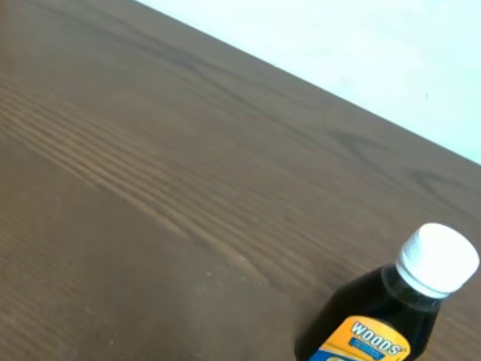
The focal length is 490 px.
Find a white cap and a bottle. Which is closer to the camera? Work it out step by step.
White cap: pixel (438, 260), depth ≈ 21.3 cm
Bottle: pixel (362, 342), depth ≈ 25.0 cm
Depths: 21.3 < 25.0
Closer to the camera: white cap
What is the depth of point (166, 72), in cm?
50.8
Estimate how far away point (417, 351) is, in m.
0.246
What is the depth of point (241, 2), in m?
0.576
